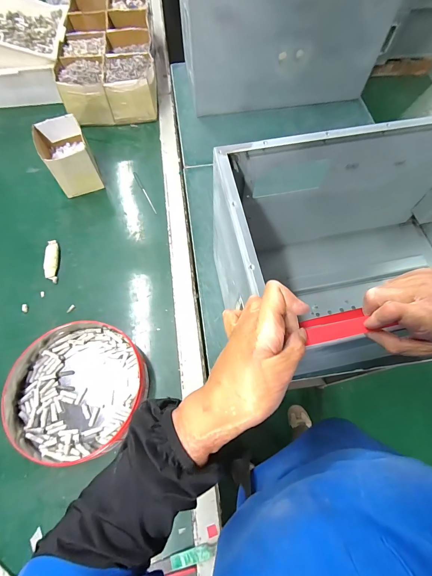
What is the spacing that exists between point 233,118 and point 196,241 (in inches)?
19.22

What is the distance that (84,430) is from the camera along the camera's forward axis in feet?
1.800

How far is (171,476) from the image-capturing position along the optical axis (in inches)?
8.44

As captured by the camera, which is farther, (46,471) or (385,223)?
(385,223)

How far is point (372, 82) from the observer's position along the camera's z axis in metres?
2.018

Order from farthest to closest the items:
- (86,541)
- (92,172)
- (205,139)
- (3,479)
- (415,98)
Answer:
1. (415,98)
2. (205,139)
3. (92,172)
4. (3,479)
5. (86,541)

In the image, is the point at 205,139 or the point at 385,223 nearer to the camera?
the point at 385,223

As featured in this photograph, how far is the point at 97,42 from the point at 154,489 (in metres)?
1.117

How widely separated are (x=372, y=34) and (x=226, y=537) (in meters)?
1.110

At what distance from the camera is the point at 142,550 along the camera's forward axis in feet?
0.741

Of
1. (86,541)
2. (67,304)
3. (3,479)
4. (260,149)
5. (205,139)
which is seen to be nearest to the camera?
(86,541)

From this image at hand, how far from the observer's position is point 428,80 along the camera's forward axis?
6.729 feet

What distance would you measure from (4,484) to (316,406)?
1073 millimetres

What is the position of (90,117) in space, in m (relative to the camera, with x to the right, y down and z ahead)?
(-0.363, -0.496, 0.849)

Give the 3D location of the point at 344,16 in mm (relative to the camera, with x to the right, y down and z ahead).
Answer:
(319, -674, 727)

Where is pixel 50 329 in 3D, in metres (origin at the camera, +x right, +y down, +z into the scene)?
(-0.353, 0.088, 0.624)

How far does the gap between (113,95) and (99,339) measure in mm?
674

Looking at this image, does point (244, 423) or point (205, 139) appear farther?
point (205, 139)

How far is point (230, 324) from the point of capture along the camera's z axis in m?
0.289

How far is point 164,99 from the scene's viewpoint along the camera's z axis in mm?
913

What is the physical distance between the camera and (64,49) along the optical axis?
85.0 centimetres

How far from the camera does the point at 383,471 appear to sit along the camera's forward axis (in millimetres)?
254

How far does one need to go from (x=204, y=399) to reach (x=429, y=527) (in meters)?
0.179
